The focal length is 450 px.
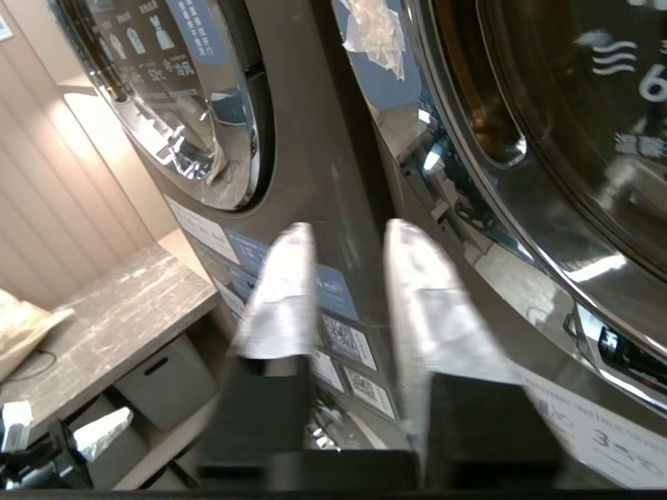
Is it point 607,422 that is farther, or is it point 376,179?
point 376,179

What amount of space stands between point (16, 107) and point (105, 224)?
0.416 meters

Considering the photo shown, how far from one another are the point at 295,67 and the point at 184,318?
3.066 feet

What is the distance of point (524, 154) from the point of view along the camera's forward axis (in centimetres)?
29.5

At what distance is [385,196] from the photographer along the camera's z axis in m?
0.498

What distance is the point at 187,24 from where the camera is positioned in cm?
46.2

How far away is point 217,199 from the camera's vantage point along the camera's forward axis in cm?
68.5

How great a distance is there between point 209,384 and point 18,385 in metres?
0.532

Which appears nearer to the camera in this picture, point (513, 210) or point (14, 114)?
point (513, 210)

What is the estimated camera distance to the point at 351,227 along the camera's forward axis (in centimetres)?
51.0

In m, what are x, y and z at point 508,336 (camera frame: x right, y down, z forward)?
(0.145, 0.072, 0.381)

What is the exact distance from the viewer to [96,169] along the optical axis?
1399mm

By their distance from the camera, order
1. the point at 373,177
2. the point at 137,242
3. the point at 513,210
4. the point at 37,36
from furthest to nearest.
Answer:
the point at 137,242 → the point at 37,36 → the point at 373,177 → the point at 513,210

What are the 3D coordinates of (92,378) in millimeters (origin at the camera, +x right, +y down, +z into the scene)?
(-622, 330, 1137)

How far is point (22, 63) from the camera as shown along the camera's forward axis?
4.003ft

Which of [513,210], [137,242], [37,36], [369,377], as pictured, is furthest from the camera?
[137,242]

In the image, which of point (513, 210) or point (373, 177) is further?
point (373, 177)

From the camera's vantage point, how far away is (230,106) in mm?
487

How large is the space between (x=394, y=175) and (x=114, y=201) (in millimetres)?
1324

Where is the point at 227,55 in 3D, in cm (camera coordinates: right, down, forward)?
(-10.3, -18.9, 43.7)

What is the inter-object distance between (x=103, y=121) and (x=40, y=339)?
0.697 m

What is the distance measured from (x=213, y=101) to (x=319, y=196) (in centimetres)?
16.2

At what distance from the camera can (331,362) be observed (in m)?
0.786
